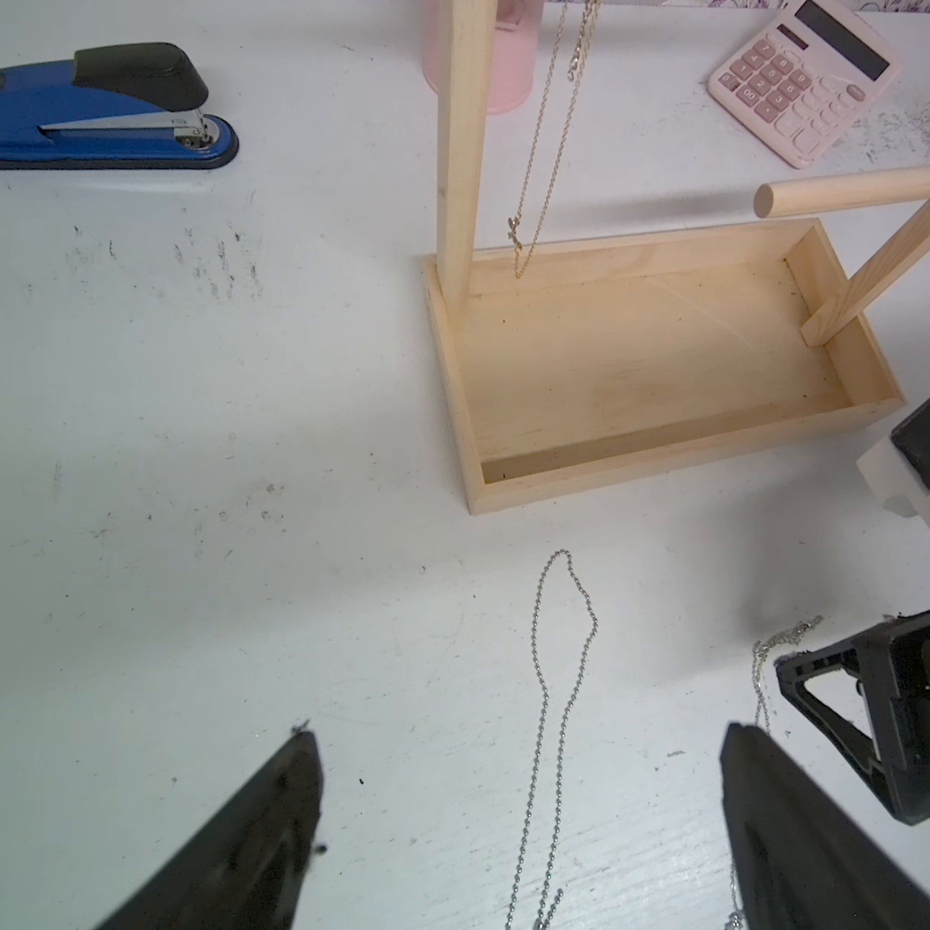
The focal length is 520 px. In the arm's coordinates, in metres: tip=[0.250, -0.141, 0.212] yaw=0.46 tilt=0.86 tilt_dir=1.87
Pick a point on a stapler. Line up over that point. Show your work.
Stapler: at (103, 108)
Going straight down, the gripper lands at: (462, 705)
Offset right in the picture ≈ -0.231 m
Offset up in the picture ≈ 0.312 m
Picture right, in the arm's axes = (cos(yaw), sin(yaw)) = (cos(0.46), sin(0.46)) = (0.896, 0.444)
Picture up, in the arm's axes = (-sin(yaw), cos(yaw)) = (-0.444, 0.896)
Move = offset right × picture right + offset up × picture up = -0.231 × (0.896, 0.444) + 0.312 × (-0.444, 0.896) = (-0.346, 0.177) m
New position = tip + move = (0.250, -0.141) + (-0.346, 0.177) = (-0.096, 0.036) m
Length of the move = √((-0.346)² + 0.177²) = 0.389 m
Lined up before the move (within 0.02 m)? 0.389 ≥ 0.02, so no
